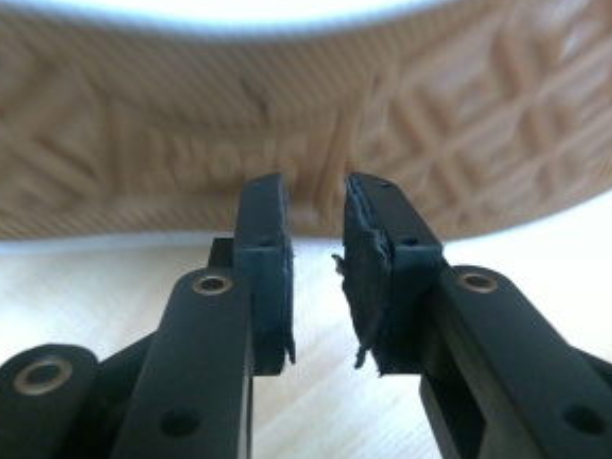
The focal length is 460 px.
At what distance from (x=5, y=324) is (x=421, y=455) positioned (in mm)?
151

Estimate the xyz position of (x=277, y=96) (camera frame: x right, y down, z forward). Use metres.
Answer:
(-0.009, -0.039, 0.135)

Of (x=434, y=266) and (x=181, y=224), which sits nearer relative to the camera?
(x=434, y=266)

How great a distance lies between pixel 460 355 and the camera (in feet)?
0.229

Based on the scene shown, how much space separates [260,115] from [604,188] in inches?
5.22

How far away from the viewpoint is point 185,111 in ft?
0.434

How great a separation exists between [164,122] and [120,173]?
0.021 m

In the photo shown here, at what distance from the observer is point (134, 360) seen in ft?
0.228

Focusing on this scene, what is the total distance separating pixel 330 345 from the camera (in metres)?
0.164

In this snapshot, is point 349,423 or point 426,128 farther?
point 349,423

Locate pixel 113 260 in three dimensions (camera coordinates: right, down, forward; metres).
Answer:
(-0.063, 0.010, 0.149)

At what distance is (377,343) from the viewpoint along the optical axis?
0.090 metres

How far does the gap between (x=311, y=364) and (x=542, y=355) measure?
0.109 metres

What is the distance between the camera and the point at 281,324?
86 millimetres

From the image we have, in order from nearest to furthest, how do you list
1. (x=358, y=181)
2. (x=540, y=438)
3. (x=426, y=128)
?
(x=540, y=438) → (x=358, y=181) → (x=426, y=128)

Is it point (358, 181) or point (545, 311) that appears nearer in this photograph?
point (358, 181)

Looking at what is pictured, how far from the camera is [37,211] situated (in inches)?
5.33

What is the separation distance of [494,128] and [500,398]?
11.2cm

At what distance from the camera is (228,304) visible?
0.072 metres

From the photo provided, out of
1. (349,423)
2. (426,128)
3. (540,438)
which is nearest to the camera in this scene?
(540,438)

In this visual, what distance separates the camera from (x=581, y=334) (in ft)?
0.594

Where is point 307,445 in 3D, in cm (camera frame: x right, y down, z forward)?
(0.0, 7.6, 16.3)
